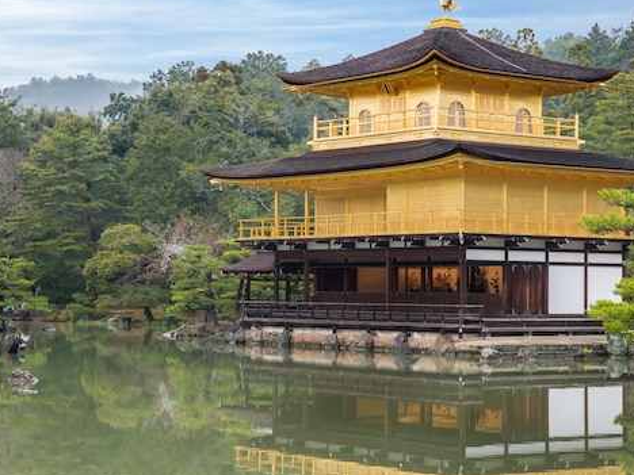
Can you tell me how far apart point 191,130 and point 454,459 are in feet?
168

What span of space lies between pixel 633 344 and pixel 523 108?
39.0 ft

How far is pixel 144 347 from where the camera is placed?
3786cm

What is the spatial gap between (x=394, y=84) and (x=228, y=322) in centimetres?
1195

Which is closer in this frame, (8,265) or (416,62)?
(416,62)

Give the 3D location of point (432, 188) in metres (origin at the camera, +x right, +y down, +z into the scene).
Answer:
(3.55, -1.49, 36.12)

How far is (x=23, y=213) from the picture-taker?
54.5 m

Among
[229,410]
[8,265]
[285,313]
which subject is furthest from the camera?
[8,265]

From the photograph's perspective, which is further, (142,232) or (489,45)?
(142,232)

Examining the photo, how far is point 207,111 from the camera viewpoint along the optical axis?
67.7 m

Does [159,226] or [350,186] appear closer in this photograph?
[350,186]

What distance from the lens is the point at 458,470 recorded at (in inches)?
615

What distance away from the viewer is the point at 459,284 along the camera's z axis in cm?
3401

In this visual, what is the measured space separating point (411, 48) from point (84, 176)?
2278cm

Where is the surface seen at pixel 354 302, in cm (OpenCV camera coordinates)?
(123, 214, 3888)

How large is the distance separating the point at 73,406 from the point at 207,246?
23.5m

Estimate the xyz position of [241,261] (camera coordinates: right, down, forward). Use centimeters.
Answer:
(-276, 90, 4364)

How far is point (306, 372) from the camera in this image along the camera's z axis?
92.6 ft

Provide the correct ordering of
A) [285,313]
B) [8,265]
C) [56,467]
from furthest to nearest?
1. [8,265]
2. [285,313]
3. [56,467]

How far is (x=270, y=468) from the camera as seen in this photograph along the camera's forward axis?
1639cm

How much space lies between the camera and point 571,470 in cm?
1557

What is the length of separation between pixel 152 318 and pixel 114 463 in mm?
36044

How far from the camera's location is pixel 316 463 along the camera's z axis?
16.6m
